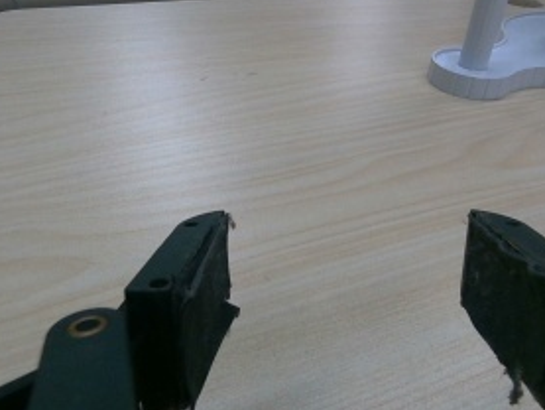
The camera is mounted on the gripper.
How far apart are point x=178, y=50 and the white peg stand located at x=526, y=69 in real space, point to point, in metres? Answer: 0.254 metres
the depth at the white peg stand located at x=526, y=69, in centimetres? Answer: 27.8 centimetres
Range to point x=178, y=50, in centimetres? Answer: 33.6 centimetres
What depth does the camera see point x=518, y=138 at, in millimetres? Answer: 236 millimetres
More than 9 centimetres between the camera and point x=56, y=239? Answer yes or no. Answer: yes
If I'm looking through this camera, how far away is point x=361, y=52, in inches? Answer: 13.3 inches
